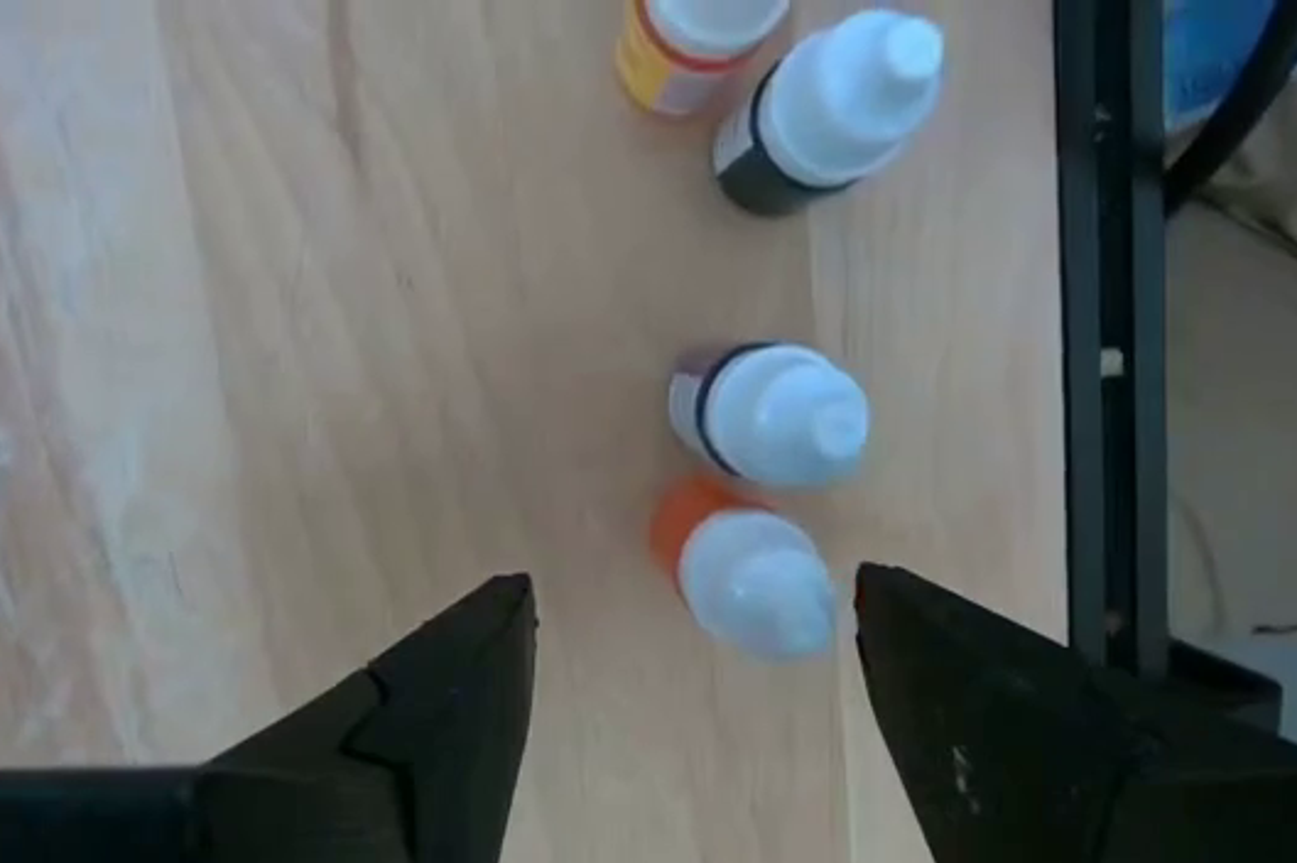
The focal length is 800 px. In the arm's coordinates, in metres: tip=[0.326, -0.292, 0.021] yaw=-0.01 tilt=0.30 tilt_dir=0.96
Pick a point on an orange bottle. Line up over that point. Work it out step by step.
Orange bottle: pixel (751, 577)
Where the gripper would land: (690, 589)
Offset right in the image ≈ 0.003 m
Offset up in the image ≈ 0.007 m
Image right, in the arm's axes = (cos(yaw), sin(yaw)) = (cos(-0.01), sin(-0.01)) = (1.000, -0.010)
Image up, in the arm's axes = (-sin(yaw), cos(yaw)) = (0.010, 1.000)
Move = offset right × image right + offset up × image up = 0.003 × (1.000, -0.010) + 0.007 × (0.010, 1.000) = (0.003, 0.007) m
New position = tip + move = (0.326, -0.292) + (0.003, 0.007) = (0.329, -0.285) m
Length of the move = √(0.003² + 0.007²) = 0.008 m
Lined up before the move (within 0.02 m)? 0.008 < 0.02, so yes
